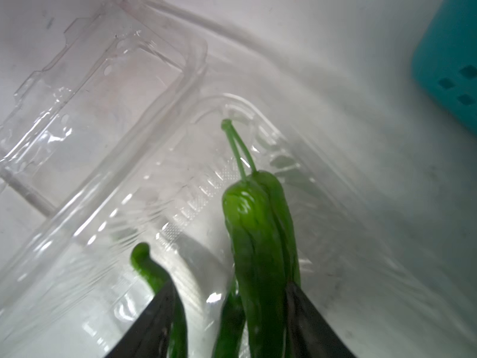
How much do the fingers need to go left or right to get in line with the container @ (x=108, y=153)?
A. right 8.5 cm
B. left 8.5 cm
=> B
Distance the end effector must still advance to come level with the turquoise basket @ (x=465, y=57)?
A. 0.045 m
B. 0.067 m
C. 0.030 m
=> C
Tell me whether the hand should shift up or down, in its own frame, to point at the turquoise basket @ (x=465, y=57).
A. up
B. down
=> A
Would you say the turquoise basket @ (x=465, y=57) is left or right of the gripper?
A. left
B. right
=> B
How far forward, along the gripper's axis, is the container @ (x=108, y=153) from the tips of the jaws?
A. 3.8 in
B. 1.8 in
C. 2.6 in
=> C
